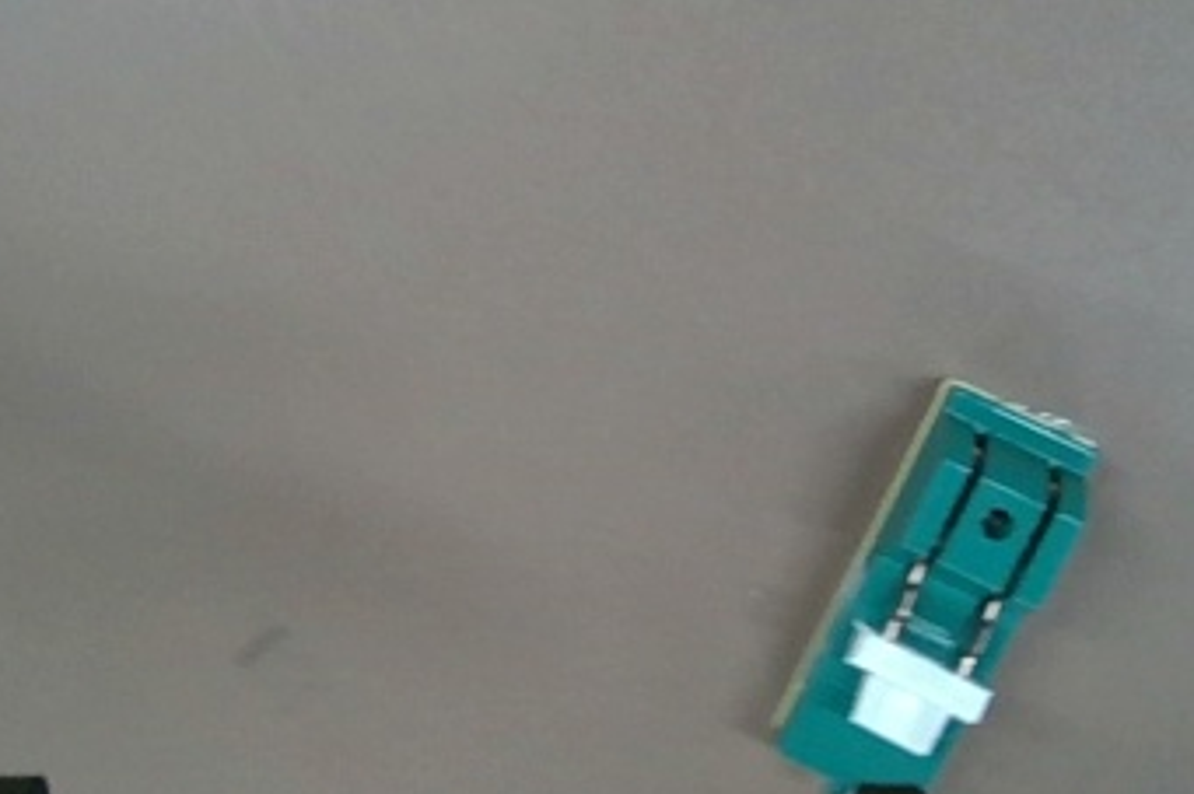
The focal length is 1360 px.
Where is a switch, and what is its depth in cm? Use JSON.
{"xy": [947, 582], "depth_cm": 37.1}
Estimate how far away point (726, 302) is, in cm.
41.3
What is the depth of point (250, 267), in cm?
43.5
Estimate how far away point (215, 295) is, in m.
0.44
